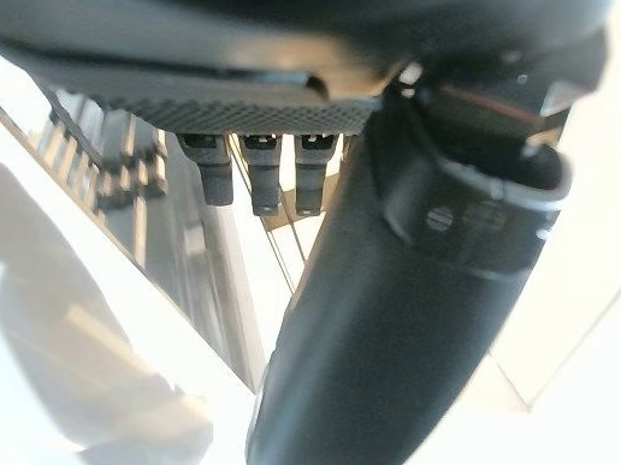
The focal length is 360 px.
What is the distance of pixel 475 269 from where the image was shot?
0.055 m

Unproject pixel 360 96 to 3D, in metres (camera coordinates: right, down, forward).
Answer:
(0.008, -0.022, 0.061)

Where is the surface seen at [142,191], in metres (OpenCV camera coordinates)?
(-0.151, -0.036, 0.330)

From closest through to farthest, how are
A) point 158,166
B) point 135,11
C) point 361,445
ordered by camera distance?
point 135,11
point 361,445
point 158,166

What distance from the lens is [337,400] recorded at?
2.67 inches

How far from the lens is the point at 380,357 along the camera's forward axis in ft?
0.207

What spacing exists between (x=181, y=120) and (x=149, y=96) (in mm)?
14

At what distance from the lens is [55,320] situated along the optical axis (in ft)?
0.316

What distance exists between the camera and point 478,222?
0.051 meters

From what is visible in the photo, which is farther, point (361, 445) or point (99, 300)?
point (99, 300)

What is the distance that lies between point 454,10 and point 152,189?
323 millimetres

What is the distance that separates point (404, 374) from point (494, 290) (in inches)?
0.83

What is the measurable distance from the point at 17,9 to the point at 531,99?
0.069 meters

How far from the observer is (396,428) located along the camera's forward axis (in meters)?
0.069

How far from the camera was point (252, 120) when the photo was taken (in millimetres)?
77

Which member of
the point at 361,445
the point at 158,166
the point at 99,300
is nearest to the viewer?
the point at 361,445

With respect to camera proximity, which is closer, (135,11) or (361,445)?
(135,11)

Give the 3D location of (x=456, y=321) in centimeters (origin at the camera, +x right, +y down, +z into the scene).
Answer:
(2.4, 1.4, 5.9)

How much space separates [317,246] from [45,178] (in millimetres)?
73

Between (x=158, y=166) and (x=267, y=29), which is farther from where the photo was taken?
(x=158, y=166)

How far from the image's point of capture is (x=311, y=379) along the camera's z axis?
0.068 m

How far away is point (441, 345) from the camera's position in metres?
0.061

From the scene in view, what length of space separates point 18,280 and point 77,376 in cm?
3.3
